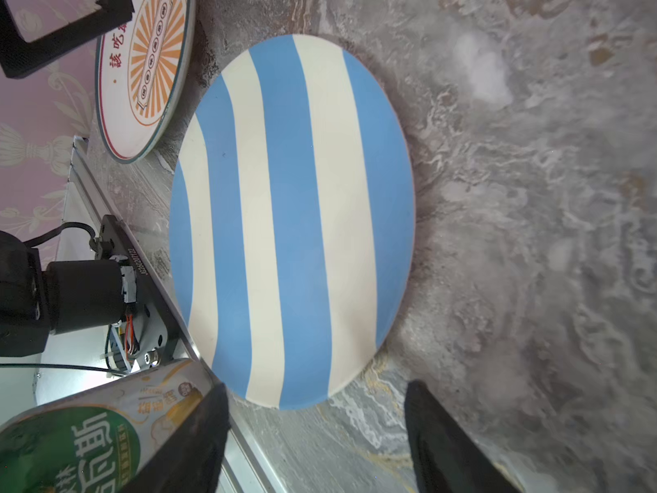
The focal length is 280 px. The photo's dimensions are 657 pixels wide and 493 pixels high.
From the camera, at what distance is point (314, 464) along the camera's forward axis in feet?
0.518

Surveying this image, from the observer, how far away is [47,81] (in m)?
0.374

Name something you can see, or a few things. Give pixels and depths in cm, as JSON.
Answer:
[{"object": "green can", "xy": [67, 443], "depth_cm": 13.7}]

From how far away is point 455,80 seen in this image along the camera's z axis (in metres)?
0.114

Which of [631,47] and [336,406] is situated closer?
[631,47]

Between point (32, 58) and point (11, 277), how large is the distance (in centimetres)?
14.5

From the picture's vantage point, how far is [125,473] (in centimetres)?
15.0

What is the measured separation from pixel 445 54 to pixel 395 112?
0.097ft

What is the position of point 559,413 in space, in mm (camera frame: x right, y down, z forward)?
(78, 53, 99)

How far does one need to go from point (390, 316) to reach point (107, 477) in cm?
16.9

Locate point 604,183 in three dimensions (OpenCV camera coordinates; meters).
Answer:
(0.087, -0.019, 0.091)

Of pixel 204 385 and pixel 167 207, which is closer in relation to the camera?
pixel 204 385

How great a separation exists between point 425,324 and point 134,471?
0.177m

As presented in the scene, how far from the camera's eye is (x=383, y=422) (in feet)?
0.440

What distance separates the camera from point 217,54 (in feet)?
0.675

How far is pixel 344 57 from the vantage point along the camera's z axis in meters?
0.131

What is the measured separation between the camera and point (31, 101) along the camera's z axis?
373 mm

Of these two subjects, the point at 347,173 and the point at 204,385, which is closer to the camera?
the point at 347,173
